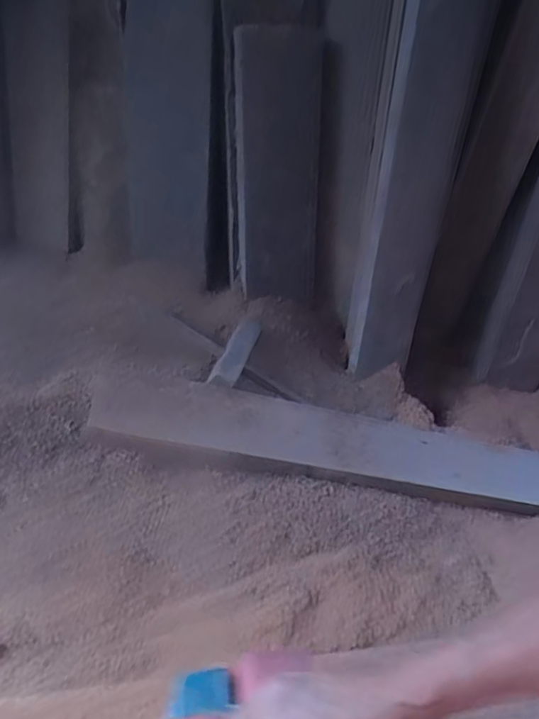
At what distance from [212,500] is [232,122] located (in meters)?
0.529

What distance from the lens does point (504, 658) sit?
385mm

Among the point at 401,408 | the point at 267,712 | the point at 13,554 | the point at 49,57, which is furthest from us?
the point at 401,408

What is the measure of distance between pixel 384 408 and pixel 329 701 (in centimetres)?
66.5

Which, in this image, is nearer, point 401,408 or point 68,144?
point 68,144

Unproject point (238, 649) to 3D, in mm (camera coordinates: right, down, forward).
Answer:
(-36, 336, 645)

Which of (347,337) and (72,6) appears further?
(347,337)

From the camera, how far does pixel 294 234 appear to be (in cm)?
91.8

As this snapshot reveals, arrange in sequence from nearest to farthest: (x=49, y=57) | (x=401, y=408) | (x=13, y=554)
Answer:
(x=13, y=554), (x=49, y=57), (x=401, y=408)

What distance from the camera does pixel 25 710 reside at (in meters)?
0.589

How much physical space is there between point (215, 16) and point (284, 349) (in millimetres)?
487

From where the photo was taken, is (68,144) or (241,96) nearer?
(241,96)

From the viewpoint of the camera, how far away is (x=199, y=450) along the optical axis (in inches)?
30.06

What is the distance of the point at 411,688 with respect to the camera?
0.386 metres

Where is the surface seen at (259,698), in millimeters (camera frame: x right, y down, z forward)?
(-7, 245, 403)

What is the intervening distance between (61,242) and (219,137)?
1.117 ft

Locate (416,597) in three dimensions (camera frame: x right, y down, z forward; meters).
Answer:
(0.207, 0.335, 0.786)

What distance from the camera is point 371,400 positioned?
1008 mm

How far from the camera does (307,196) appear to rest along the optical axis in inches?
34.63

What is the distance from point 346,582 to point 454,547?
0.229 metres

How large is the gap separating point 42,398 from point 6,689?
369 mm

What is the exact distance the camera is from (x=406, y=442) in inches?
35.79

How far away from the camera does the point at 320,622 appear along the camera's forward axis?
0.698m
